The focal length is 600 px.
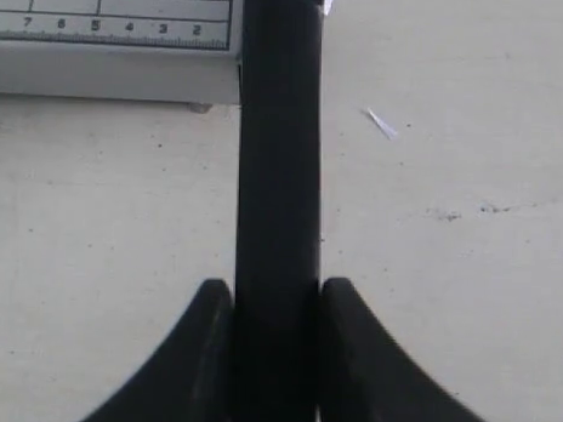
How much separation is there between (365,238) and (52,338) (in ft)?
0.342

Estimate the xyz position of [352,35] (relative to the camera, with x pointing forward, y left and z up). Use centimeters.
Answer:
(22.2, -2.7, 6.6)

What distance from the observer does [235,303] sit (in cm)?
10.7

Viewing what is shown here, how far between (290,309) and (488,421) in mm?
112

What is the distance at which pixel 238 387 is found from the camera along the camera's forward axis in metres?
0.081

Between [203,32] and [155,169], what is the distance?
0.171 ft

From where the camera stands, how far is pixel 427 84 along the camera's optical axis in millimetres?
217

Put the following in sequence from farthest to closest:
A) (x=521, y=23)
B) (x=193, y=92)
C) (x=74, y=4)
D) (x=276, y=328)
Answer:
(x=521, y=23) → (x=193, y=92) → (x=74, y=4) → (x=276, y=328)

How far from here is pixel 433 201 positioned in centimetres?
20.5

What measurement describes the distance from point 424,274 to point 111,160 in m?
0.112

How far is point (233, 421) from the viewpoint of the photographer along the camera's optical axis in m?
0.073

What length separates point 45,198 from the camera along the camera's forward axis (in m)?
0.202

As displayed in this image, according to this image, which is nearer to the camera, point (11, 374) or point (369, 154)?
point (11, 374)

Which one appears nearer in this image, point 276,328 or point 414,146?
point 276,328

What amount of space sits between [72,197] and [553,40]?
18.4 centimetres

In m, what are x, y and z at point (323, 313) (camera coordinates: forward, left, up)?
(0.103, -0.007, -0.017)

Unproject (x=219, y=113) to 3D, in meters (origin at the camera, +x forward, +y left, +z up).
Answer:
(0.212, 0.022, 0.035)

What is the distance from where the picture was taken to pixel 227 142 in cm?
20.9

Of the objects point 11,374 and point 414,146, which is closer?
point 11,374

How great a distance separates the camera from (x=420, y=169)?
8.21 inches

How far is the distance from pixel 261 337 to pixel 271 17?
6.2cm

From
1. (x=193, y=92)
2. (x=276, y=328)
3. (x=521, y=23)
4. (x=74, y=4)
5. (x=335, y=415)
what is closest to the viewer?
(x=335, y=415)

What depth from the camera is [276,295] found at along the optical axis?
0.107 metres
